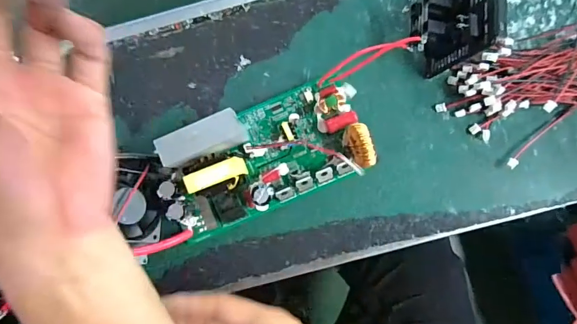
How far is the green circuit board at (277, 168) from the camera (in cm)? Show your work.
Edges: (173, 199), (366, 125)
Physical size ~ 18.2 cm
Apparent size = sqrt((366 - 173)**2 + (199 - 125)**2) = 207 px
Focal length ~ 400 px
Depth = focal length * physical size / apparent size = 400 * 18.2 / 207 = 35.2 cm
